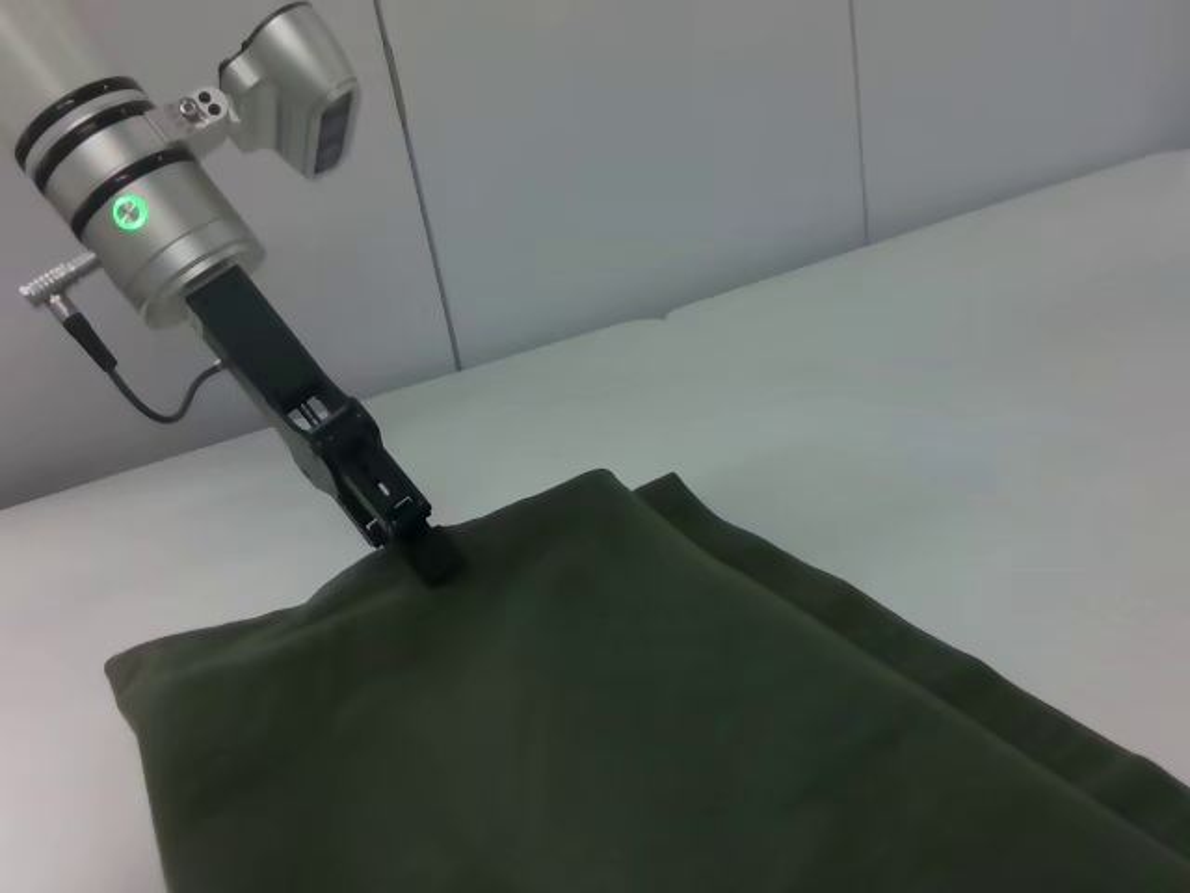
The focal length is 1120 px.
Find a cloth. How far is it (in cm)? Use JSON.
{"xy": [642, 702], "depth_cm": 38.6}
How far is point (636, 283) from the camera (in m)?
0.885
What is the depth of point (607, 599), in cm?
45.1
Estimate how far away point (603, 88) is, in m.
0.829
